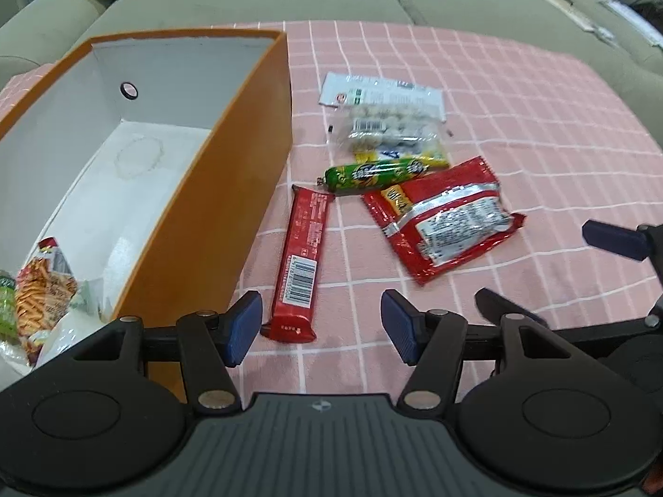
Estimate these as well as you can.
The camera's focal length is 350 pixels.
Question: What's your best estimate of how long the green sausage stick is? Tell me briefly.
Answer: It's about 10.2 cm long.

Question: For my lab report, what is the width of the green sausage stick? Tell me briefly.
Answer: The green sausage stick: about 2.4 cm.

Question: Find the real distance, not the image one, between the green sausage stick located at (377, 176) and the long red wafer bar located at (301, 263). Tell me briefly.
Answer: Around 9.8 cm.

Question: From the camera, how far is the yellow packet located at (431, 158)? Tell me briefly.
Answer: About 30.0 cm from the camera.

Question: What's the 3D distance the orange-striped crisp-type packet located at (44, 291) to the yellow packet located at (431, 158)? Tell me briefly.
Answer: I'd say 32.4 cm.

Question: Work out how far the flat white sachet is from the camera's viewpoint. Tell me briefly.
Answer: About 36.7 cm from the camera.

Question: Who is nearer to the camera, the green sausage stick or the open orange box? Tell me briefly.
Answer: The open orange box is nearer the lens.

